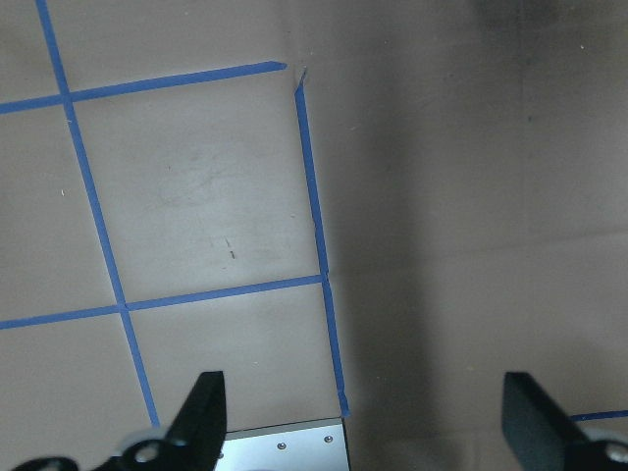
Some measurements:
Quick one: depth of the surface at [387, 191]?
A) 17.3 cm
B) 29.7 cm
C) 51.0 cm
C
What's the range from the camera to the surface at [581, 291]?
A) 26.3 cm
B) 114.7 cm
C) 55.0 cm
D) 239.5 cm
C
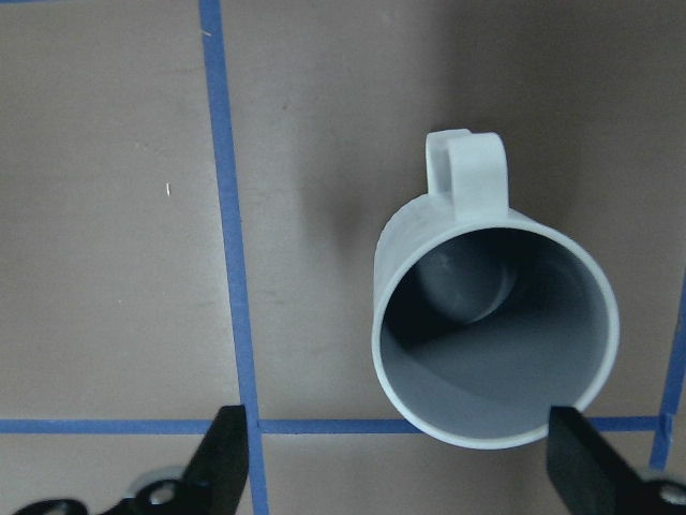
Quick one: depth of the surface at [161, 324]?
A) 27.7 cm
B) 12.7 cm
A
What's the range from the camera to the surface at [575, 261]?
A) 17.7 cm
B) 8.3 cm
A
